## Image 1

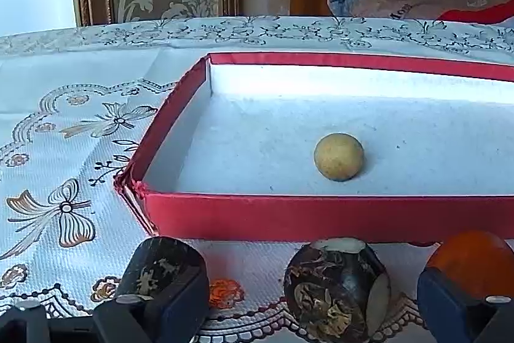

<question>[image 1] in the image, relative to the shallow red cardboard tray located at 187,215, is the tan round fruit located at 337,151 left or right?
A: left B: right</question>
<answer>B</answer>
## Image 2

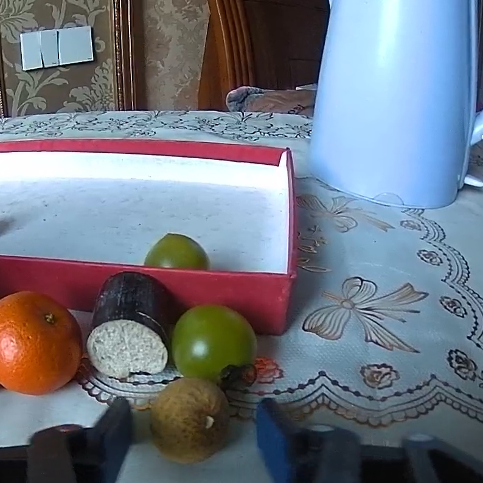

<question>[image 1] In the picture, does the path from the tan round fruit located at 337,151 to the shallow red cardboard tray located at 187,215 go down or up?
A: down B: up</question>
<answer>A</answer>
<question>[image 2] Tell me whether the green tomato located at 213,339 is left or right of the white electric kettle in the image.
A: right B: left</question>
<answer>B</answer>
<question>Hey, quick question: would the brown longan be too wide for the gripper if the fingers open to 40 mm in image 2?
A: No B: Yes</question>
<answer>A</answer>
